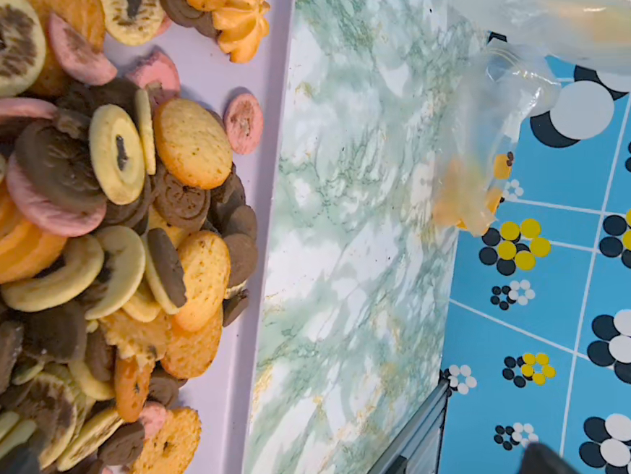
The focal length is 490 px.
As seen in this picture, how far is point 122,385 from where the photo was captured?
0.568 ft

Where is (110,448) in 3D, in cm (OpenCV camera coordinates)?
(-9.0, 8.5, 21.1)

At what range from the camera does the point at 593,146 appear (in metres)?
0.743

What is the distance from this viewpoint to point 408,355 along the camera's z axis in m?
0.655

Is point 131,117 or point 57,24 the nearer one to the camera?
point 57,24

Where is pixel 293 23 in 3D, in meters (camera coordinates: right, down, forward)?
(-0.014, -0.126, 0.295)

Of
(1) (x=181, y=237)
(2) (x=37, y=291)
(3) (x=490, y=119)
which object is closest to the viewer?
(2) (x=37, y=291)

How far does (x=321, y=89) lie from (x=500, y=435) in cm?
69.9

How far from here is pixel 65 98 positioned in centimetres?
15.1

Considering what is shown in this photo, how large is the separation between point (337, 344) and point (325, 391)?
0.039m

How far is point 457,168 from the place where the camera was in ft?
1.930

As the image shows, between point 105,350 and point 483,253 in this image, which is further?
point 483,253

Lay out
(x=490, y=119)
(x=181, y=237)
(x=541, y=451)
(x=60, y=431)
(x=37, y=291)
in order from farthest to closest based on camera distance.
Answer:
(x=490, y=119), (x=181, y=237), (x=60, y=431), (x=37, y=291), (x=541, y=451)

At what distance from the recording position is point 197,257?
0.692ft

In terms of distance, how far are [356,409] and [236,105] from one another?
0.361 meters

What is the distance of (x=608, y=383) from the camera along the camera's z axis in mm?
759

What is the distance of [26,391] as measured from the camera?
6.00 inches

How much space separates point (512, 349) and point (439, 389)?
5.08 inches

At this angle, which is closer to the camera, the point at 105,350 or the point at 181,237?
the point at 105,350

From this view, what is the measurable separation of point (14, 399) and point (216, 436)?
172 millimetres

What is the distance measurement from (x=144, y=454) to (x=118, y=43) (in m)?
0.180

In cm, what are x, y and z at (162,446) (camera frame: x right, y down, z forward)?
(-7.9, 9.9, 25.1)

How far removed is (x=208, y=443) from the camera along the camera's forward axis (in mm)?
296
